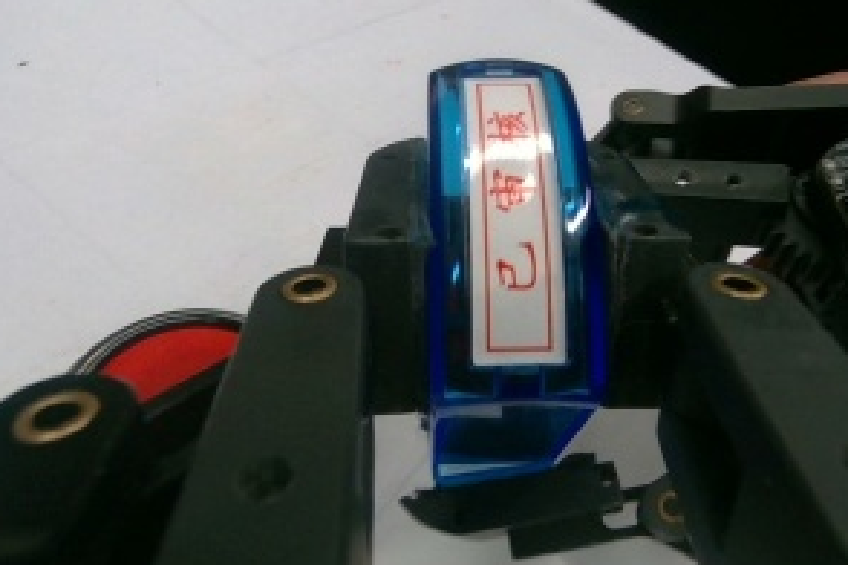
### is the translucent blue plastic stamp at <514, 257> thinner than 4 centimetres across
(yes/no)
Yes

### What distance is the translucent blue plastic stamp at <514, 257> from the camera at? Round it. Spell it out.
Nine centimetres

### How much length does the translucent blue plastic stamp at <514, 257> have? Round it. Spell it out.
Seven centimetres

